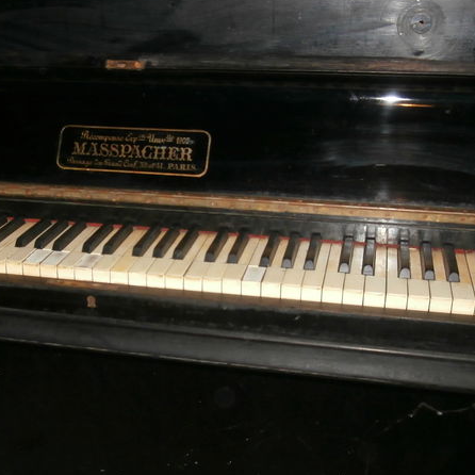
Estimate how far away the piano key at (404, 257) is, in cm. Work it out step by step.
Edge pixels: (403, 240), (405, 279)
True size: about 4.8 cm
Size in the image = sqrt((405 - 403)^2 + (279 - 240)^2) = 39 px
Focal length: about 740 px
Distance from the camera = focal length * true size / size in the image = 740 * 4.8 / 39 = 91.1 cm
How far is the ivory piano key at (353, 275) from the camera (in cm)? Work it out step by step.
Edge pixels: (357, 244), (351, 305)
True size: about 7.5 cm
Size in the image = sqrt((357 - 351)^2 + (305 - 244)^2) = 61 px
Distance from the camera = focal length * true size / size in the image = 740 * 7.5 / 61 = 91.0 cm
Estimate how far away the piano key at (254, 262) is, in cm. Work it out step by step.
Edge pixels: (260, 236), (250, 296)
True size: about 7.7 cm
Size in the image = sqrt((260 - 250)^2 + (296 - 236)^2) = 61 px
Distance from the camera = focal length * true size / size in the image = 740 * 7.7 / 61 = 93.4 cm
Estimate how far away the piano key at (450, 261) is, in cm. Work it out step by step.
Edge pixels: (447, 244), (454, 282)
True size: about 4.7 cm
Size in the image = sqrt((454 - 447)^2 + (282 - 244)^2) = 39 px
Distance from the camera = focal length * true size / size in the image = 740 * 4.7 / 39 = 89.2 cm
